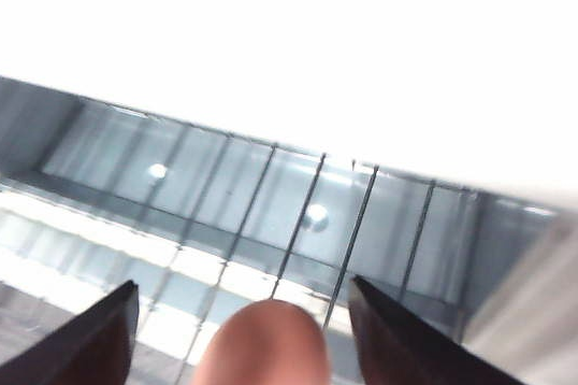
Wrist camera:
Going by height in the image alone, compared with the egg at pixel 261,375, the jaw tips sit higher.
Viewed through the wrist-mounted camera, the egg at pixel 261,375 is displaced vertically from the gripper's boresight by 27 millimetres down.
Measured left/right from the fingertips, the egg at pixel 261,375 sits 4 millimetres right.
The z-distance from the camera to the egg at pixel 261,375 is 133 millimetres.
